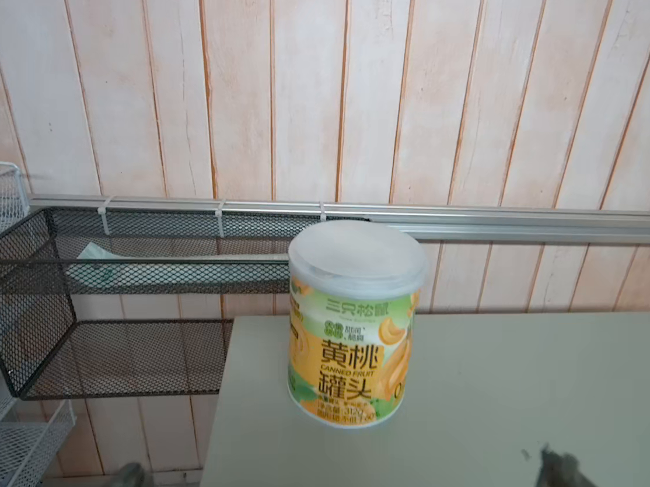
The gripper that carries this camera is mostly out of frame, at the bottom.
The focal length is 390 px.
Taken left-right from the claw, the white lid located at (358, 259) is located 1.1 centimeters to the right.
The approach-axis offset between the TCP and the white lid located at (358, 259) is 11.7 centimeters.
